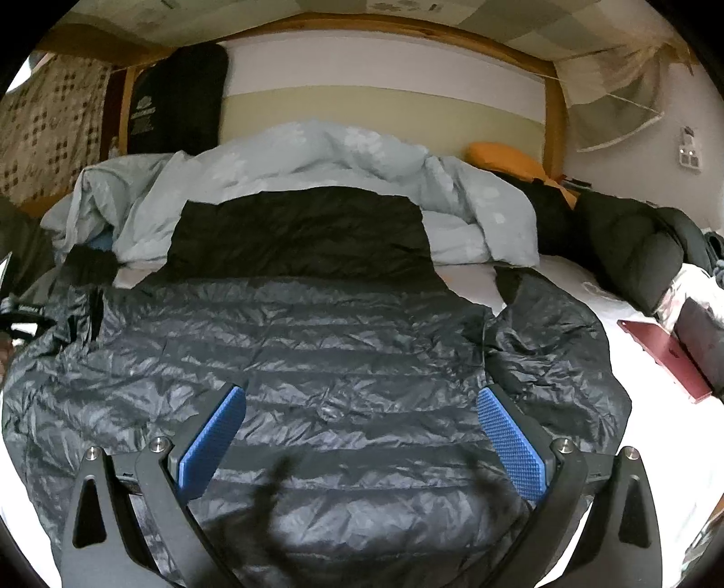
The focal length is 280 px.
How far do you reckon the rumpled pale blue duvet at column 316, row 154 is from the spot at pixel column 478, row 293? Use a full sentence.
The direct distance between the rumpled pale blue duvet at column 316, row 154 and the spot at pixel column 478, row 293 works out to 50.4 centimetres.
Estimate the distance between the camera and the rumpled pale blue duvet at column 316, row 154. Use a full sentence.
In camera coordinates, the rumpled pale blue duvet at column 316, row 154 has a depth of 61.7 centimetres.
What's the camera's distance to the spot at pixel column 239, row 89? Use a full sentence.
Judging by eye, the spot at pixel column 239, row 89 is 79.9 centimetres from the camera.
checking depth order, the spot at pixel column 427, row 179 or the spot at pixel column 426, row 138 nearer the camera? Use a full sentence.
Comparing the spot at pixel column 427, row 179 with the spot at pixel column 426, row 138, the nearer to the camera is the spot at pixel column 427, row 179.
